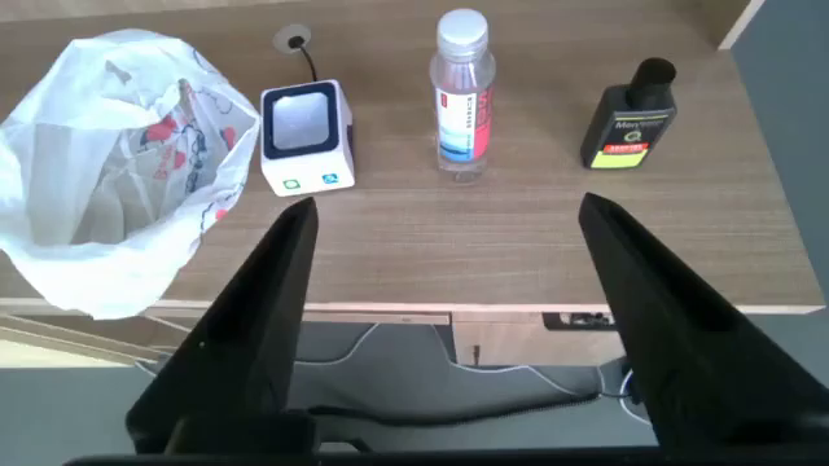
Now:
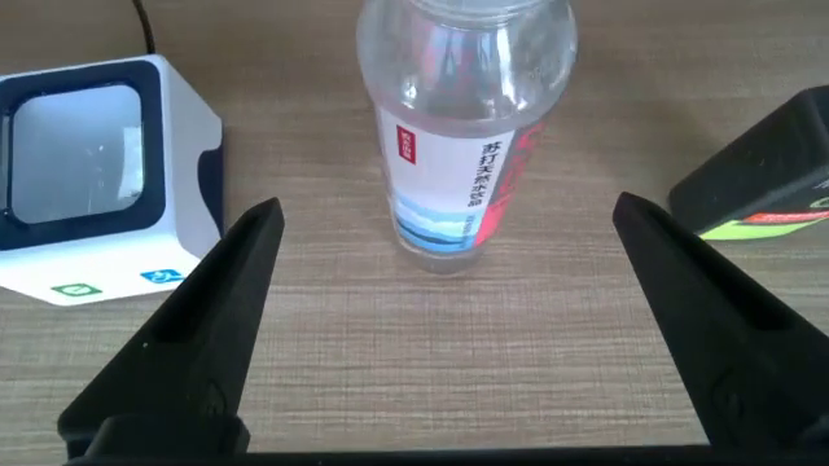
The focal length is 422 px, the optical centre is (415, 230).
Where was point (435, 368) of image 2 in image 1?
[457, 224]
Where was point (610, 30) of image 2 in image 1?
[557, 66]
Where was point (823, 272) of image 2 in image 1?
[661, 184]
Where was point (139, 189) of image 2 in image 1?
[327, 135]
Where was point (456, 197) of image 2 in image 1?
[461, 123]
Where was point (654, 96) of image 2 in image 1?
[579, 100]
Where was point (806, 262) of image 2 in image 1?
[652, 179]
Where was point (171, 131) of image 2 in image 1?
[340, 112]
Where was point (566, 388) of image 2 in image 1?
[521, 234]
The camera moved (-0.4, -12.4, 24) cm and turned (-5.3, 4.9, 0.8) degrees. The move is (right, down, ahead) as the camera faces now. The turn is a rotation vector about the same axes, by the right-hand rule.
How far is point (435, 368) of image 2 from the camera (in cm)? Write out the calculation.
Match in image 1: (457, 224)
Lens distortion: small
With the camera's turn undone = (457, 224) rotated by (5.3, -4.9, -0.8) degrees = (421, 185)
Shift in y = 185 − 368 = -183 px
Pixels from centre = 185 − 230 = -45 px
Depth = (focal length × move down − pixels from centre × move ahead) / shift = (422 × (-12.4) − (-45) × 24) / (-183) = (-5232.8 − (-1080)) / (-183) = -4152.8 / (-183) = 22.7 cm
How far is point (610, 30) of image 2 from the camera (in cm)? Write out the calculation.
Match in image 1: (557, 66)
Lens distortion: small
With the camera's turn undone = (557, 66) rotated by (5.3, -4.9, -0.8) degrees = (520, 22)
Shift in x = 520 − 610 = -90 px
Pixels from centre = 520 − 415 = 105 px
Depth = (focal length × move right − pixels from centre × move ahead) / shift = (422 × (-0.4) − 105 × 24) / (-90) = (-168.8 − 2520) / (-90) = -2688.8 / (-90) = 29.9 cm
